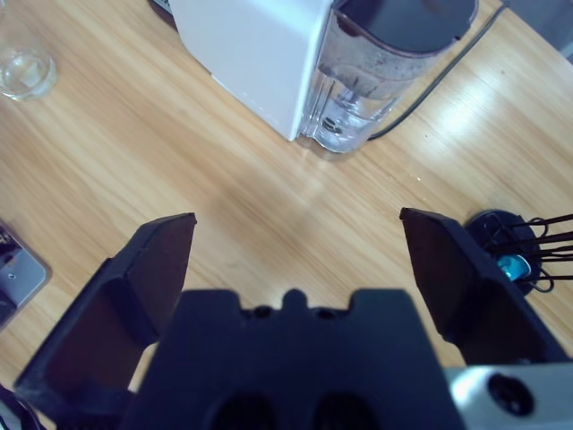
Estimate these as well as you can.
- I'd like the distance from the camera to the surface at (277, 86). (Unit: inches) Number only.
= 9.5
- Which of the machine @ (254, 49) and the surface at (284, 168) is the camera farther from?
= surface at (284, 168)
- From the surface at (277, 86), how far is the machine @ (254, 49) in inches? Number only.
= 1.3
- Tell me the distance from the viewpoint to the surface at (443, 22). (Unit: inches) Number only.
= 6.4
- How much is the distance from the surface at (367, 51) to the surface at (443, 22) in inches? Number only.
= 2.0
